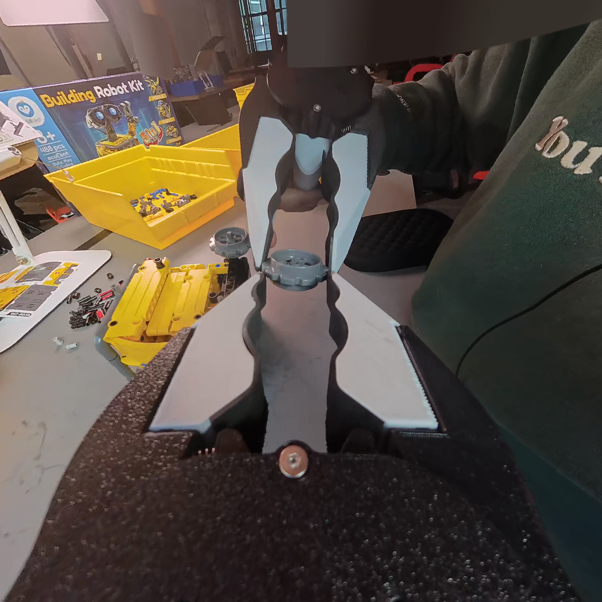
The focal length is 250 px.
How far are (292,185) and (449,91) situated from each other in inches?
9.94

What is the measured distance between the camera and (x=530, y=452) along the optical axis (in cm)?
14.0

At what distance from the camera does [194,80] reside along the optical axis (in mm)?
2762

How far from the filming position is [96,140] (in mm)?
553

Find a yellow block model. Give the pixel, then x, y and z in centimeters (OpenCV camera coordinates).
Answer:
[156,309], at (-11.6, 0.7, 20.4)

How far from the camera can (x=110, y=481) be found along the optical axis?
0.171 ft

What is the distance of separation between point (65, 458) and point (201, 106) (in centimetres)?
117.2

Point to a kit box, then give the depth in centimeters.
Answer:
[97,120], 54.4 centimeters

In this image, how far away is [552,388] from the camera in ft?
0.413

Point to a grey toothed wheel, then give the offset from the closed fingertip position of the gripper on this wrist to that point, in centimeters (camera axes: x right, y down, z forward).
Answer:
(294, 270), offset (-0.4, -0.3, -0.7)

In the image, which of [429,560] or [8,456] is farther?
[8,456]

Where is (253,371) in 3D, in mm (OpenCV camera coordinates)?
(-15, 21, 77)

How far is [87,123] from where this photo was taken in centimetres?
53.2

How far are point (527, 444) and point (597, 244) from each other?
0.349 feet

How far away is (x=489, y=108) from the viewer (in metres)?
0.281

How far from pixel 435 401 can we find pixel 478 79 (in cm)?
39.0

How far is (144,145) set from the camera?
2.049ft

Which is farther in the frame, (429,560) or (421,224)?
(421,224)

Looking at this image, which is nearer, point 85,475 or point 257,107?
point 85,475

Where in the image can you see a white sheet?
(32,286)

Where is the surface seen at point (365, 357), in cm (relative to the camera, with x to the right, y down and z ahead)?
(2.1, 1.8, 8.2)
